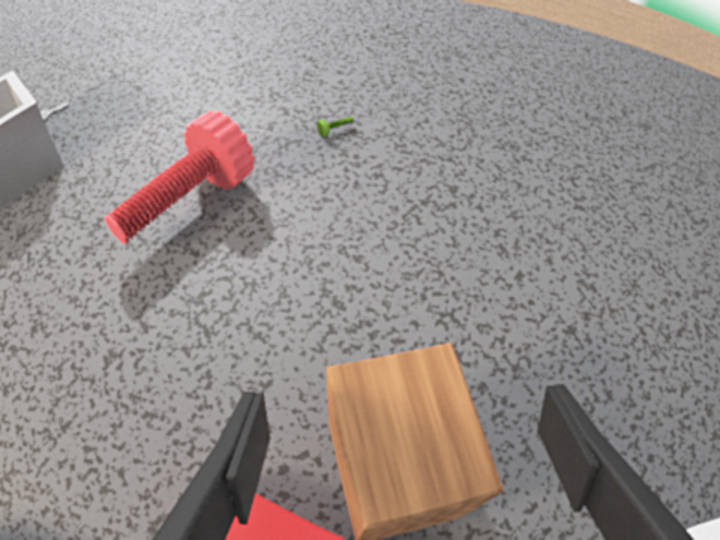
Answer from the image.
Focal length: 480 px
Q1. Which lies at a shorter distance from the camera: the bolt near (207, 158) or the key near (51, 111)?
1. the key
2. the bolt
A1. 2.

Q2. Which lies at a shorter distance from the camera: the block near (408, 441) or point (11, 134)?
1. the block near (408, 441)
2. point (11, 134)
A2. 1.

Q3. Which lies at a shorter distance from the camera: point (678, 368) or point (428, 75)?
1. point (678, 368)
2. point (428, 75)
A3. 1.

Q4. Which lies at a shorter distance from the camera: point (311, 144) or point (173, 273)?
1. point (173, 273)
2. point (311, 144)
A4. 1.

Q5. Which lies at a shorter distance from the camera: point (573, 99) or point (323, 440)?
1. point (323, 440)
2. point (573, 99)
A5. 1.

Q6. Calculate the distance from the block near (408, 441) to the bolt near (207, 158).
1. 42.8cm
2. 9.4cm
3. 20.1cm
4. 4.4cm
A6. 3.

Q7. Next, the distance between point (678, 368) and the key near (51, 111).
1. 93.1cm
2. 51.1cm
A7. 2.

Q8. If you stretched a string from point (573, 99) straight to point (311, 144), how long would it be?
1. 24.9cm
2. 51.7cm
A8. 1.

